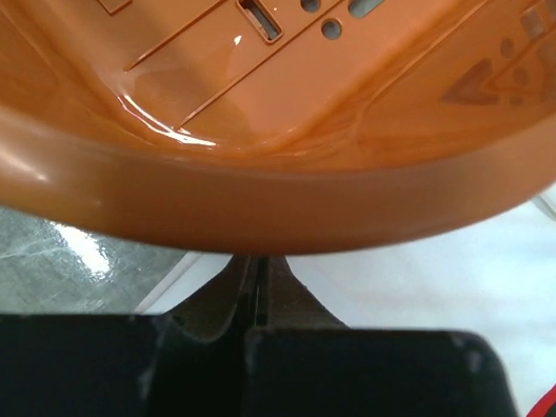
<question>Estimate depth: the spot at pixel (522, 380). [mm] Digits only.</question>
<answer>244</answer>
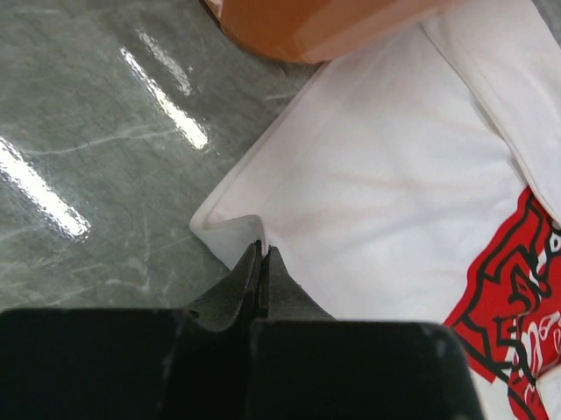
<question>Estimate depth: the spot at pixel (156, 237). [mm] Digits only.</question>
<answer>206</answer>
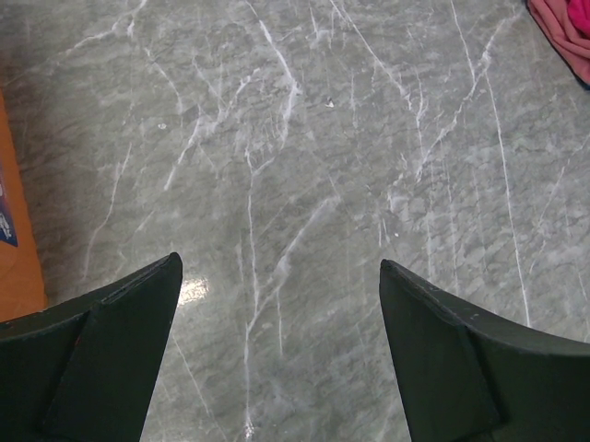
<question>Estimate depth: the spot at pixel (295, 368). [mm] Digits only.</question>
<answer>313</answer>
